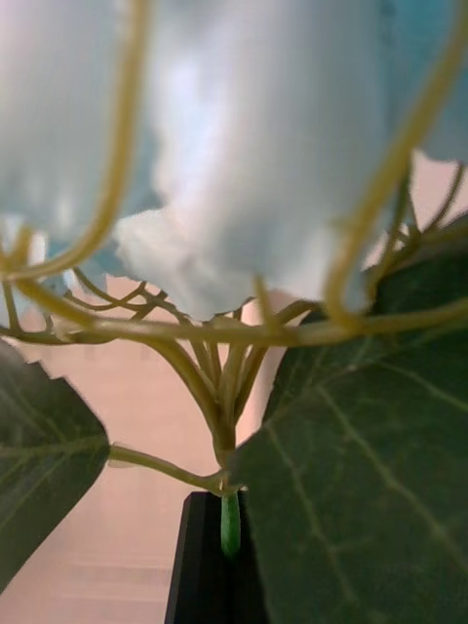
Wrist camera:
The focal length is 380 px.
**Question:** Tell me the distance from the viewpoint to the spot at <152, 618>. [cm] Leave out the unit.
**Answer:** 40.8

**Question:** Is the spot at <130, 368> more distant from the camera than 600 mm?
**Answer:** no

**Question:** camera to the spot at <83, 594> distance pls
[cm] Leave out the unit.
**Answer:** 40.1

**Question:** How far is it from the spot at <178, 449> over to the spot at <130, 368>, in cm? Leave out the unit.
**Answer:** 10.0

